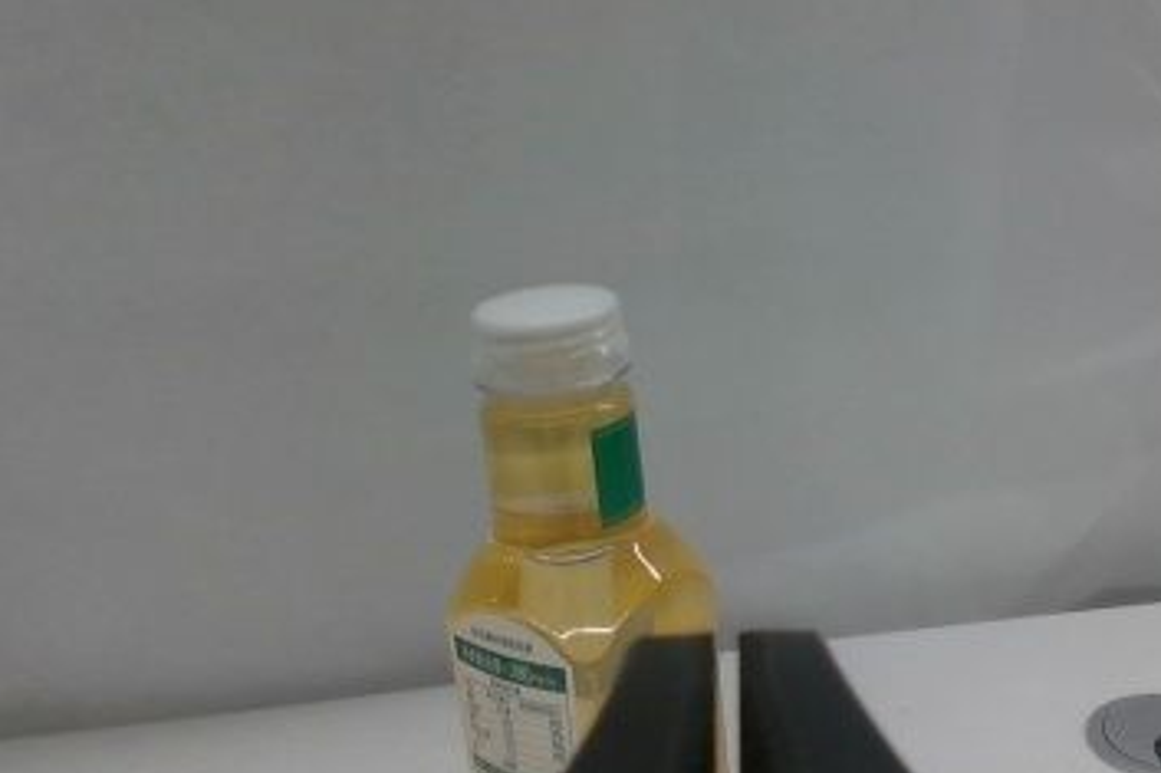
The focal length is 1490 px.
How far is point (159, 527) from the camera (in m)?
0.589
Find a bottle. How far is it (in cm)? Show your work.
Position in the image: (590, 580)
Opposite edges: (461, 584), (688, 546)
Span in the image = √((688 − 461)² + (584 − 546)²) = 230 px
True span ≈ 5.9 cm
Distance = focal length × true span ÷ span in the image = 1490 × 5.9 ÷ 230 = 38.2 cm
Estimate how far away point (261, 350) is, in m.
0.572
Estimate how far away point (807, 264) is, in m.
0.593
